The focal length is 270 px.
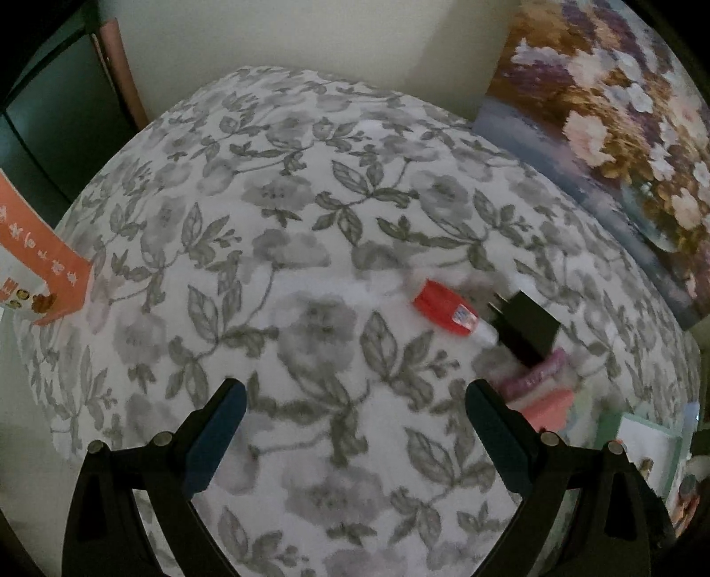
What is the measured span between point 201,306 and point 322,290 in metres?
0.103

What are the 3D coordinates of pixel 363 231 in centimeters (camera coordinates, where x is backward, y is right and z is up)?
(-23.2, 0.9, 6.5)

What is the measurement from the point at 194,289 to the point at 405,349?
0.181 m

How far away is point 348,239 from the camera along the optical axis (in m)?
0.229

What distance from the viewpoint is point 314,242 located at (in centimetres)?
22.6

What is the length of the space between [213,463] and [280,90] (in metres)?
0.476

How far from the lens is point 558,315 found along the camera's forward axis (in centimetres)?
21.3

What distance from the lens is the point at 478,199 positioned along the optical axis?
256 millimetres

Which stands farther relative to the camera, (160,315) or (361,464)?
(160,315)

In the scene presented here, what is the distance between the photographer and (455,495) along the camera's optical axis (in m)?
0.161

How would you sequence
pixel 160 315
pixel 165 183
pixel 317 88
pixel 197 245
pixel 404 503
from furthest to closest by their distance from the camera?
pixel 317 88
pixel 165 183
pixel 197 245
pixel 160 315
pixel 404 503

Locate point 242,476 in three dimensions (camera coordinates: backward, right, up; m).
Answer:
(-0.159, -0.082, -0.126)

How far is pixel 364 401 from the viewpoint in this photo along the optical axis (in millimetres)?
185

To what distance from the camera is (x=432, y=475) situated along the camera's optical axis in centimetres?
16.7

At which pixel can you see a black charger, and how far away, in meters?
[525,326], 0.183 meters

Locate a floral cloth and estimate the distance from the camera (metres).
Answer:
(310, 187), 0.248 metres

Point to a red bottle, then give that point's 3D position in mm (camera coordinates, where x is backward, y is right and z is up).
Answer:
[441, 313], at (-194, 65, -6)

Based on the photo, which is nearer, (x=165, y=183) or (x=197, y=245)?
(x=197, y=245)

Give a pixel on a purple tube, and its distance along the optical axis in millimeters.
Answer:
(538,375), 182 millimeters

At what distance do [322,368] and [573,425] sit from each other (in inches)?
9.55

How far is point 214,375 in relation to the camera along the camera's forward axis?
184 millimetres
